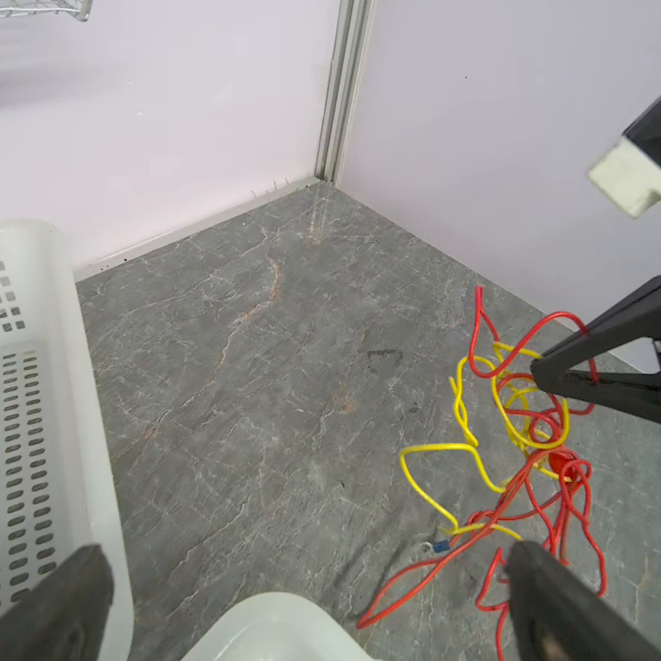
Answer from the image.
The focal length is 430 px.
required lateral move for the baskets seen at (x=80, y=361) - Left.
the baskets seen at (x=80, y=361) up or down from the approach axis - Down.
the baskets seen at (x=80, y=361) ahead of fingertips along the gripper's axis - 176mm.
